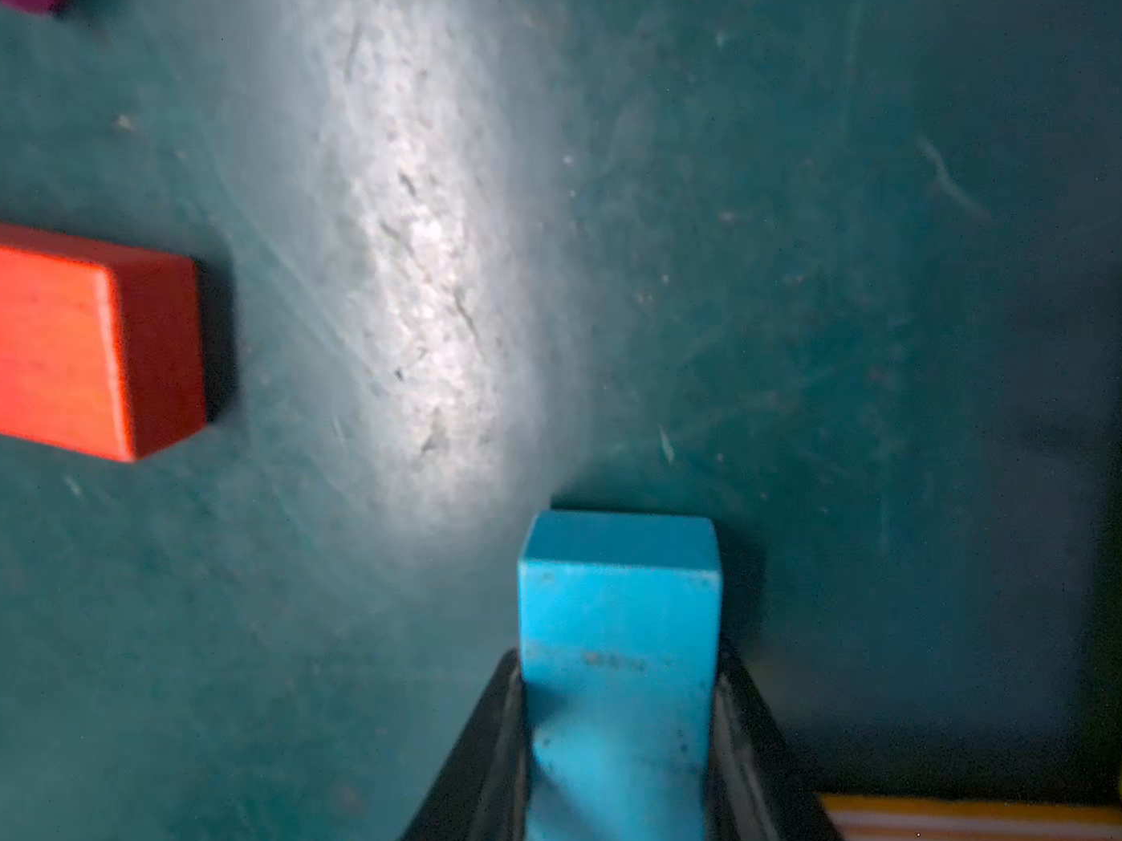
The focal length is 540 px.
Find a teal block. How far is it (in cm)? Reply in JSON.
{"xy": [619, 577], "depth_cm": 7.7}
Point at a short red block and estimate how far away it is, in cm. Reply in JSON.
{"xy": [9, 330], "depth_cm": 8.3}
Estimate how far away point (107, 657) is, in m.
0.119
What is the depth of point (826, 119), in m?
0.073
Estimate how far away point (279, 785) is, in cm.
12.2
